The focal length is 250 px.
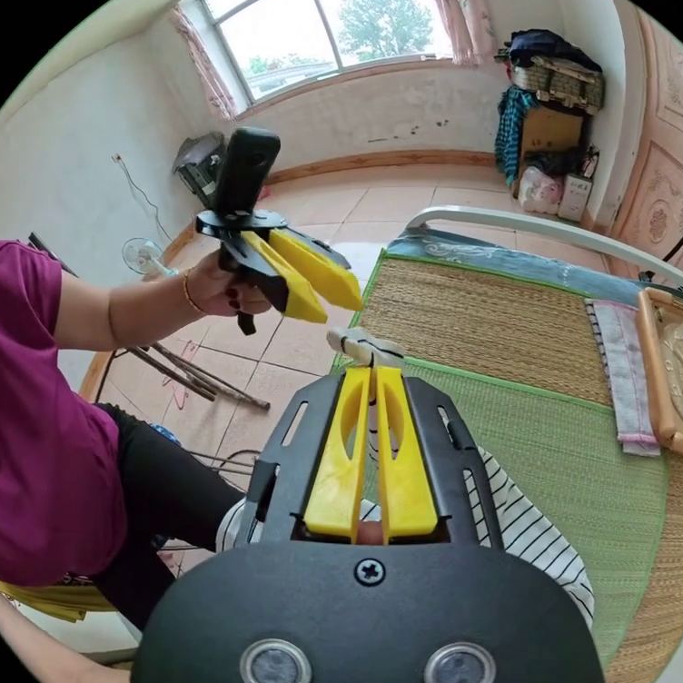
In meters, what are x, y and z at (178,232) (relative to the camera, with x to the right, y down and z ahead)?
(-2.212, -1.504, 2.969)

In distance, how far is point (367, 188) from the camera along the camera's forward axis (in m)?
2.223

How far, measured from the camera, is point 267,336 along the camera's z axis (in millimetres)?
1505

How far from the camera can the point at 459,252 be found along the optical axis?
23.68 inches

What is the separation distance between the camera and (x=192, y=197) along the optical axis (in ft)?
9.654

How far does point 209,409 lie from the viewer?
1.376 meters

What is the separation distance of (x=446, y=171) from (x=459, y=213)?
194.4cm

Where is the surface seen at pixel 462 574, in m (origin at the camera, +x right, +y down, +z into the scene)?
(0.024, 0.048, 0.034)

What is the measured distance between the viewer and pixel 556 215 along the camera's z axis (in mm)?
1281

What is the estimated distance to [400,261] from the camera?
0.654 metres

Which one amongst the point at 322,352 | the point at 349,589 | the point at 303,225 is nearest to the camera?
the point at 349,589

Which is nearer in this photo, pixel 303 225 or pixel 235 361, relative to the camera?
pixel 235 361

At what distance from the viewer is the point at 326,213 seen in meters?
2.210

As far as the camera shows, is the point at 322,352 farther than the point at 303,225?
No

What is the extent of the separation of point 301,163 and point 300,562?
11.772ft

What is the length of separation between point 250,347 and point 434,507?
157.3 cm

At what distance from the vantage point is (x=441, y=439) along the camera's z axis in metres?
0.075

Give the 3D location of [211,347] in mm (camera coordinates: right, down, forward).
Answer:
(-905, 21, 1664)

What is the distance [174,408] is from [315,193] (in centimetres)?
242.3

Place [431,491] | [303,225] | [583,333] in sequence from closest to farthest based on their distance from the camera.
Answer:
[431,491], [583,333], [303,225]

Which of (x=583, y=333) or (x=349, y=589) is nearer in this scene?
(x=349, y=589)

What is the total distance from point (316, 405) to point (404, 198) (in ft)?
7.426

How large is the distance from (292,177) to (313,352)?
2839mm
